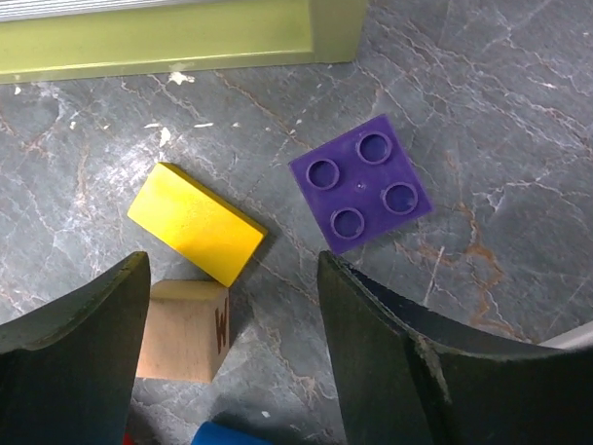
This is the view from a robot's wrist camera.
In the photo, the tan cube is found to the left of the gripper.
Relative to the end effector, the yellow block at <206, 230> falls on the left.
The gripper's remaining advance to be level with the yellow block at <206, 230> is 1.5 centimetres.
